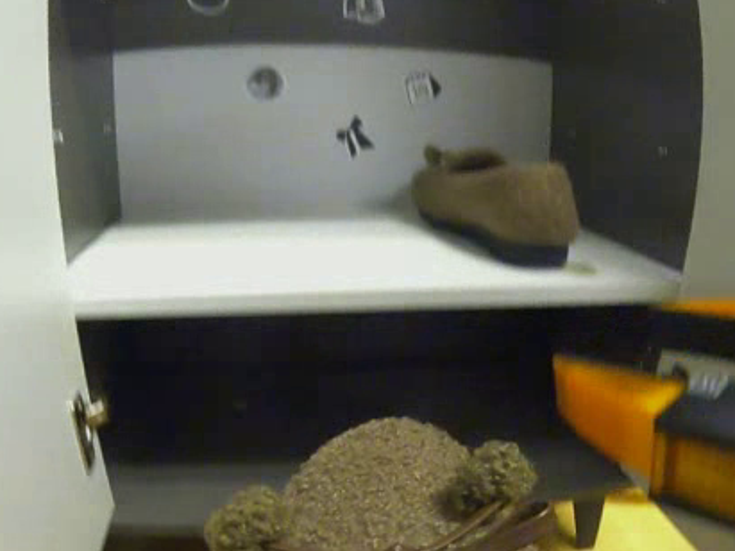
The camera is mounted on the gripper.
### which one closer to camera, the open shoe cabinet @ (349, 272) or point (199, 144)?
the open shoe cabinet @ (349, 272)

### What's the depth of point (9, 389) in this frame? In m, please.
0.236 meters

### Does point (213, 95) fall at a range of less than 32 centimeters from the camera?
no

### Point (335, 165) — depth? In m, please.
0.634 meters

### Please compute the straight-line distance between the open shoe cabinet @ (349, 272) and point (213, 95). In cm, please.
31.2 centimeters

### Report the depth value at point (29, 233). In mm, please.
273 millimeters

